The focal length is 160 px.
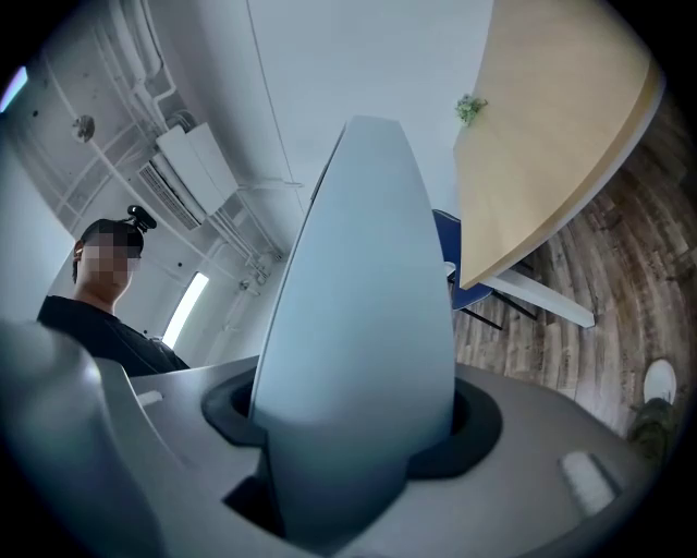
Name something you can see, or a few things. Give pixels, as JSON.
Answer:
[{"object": "board", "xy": [359, 327]}, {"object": "table", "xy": [555, 120]}]

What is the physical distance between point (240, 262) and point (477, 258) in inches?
124.50

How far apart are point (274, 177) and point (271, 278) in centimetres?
212.3

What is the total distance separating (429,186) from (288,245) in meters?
2.687

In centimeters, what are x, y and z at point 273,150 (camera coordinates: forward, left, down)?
(135.0, 74.8, -127.6)

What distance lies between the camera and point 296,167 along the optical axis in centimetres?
146.9

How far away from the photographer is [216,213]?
179.9 cm

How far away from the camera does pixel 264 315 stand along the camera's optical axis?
9.310 ft

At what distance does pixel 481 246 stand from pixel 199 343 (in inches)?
147.95

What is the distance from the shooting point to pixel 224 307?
2610mm

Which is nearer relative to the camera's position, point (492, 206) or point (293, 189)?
point (492, 206)

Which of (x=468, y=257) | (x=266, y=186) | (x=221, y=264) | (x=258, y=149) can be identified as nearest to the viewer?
(x=468, y=257)

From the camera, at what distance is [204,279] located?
65.99 inches

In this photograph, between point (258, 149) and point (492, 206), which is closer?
point (492, 206)

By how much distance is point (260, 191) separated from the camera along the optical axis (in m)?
1.960

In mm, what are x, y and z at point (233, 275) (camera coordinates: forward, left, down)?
(2543, 1991, -26)

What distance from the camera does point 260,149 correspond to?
137.7 cm

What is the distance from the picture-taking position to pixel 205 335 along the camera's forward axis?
7.613ft
